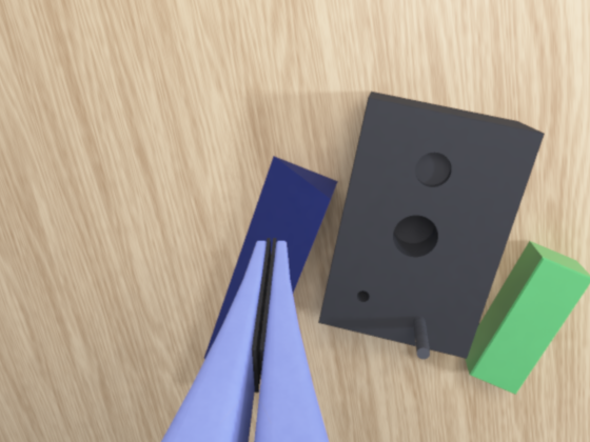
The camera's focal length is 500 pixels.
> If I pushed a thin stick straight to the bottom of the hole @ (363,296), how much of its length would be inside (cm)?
1 centimetre.
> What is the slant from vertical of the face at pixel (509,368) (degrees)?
90°.
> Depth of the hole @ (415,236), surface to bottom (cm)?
2 centimetres.
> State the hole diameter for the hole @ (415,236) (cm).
2 centimetres.
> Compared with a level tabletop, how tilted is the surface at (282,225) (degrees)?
45°.
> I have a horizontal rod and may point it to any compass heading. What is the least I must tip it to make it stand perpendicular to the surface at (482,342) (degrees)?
1°.
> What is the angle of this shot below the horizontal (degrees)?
70°.
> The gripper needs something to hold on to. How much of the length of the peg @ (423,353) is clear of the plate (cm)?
3 centimetres.
